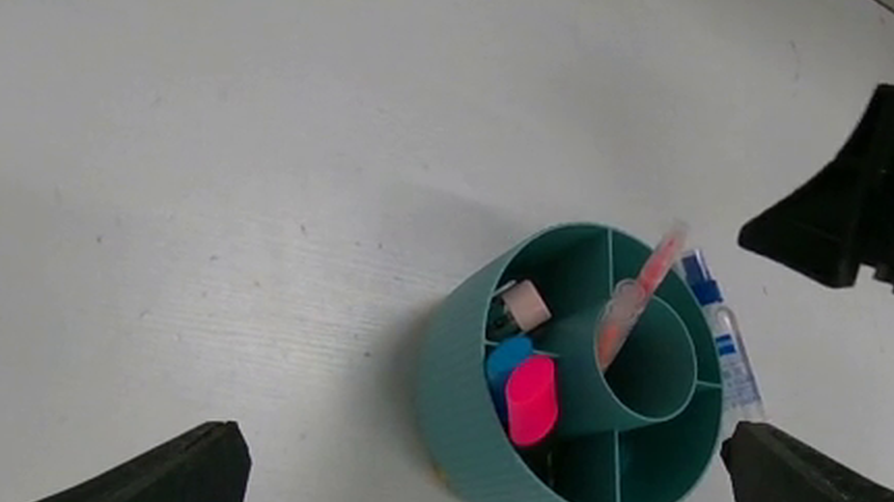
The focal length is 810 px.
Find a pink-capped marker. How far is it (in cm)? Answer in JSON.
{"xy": [534, 391], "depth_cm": 33.8}
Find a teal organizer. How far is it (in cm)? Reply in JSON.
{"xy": [610, 467], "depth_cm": 38.0}
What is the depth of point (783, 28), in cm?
72.2
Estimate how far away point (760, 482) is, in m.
0.133
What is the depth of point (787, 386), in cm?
60.4
